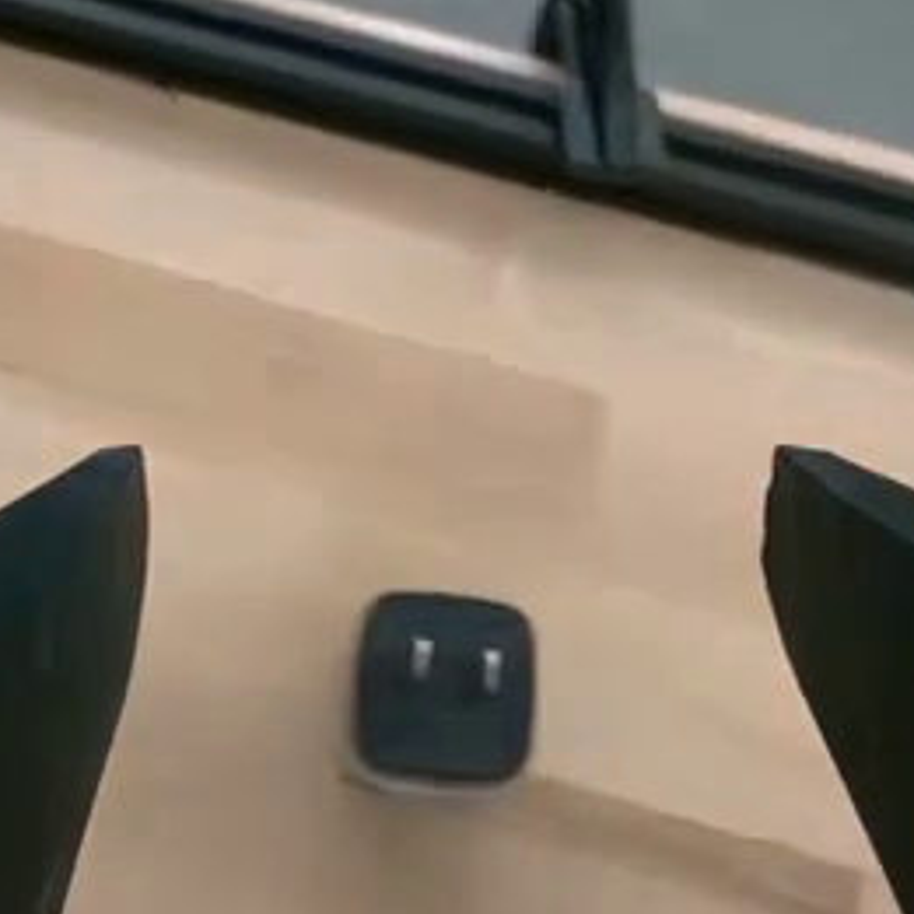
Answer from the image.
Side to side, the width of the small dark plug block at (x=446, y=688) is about 1.2 inches.
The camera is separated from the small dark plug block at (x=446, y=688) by 7.7 inches.
